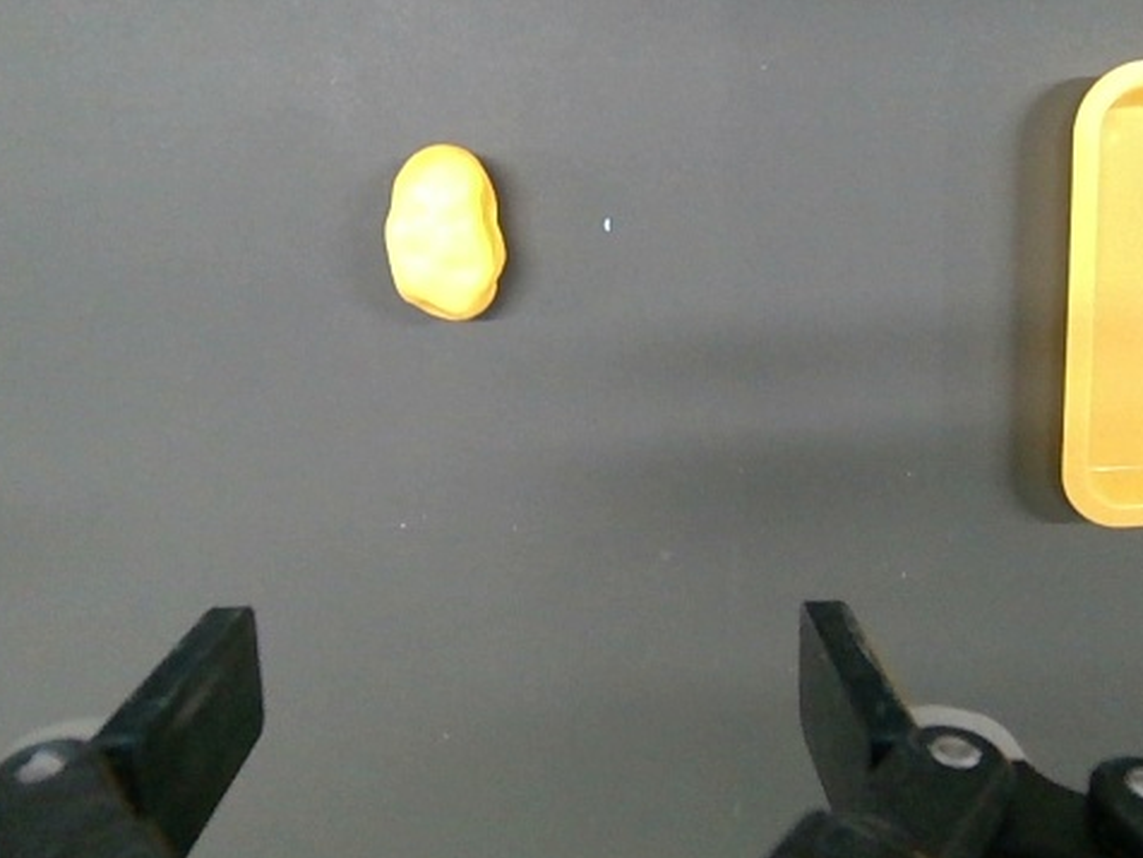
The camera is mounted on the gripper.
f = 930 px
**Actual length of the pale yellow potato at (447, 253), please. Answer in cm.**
Approximately 9.2 cm.

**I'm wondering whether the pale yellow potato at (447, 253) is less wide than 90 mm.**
Yes.

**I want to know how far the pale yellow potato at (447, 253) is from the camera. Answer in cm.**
48.9 cm.

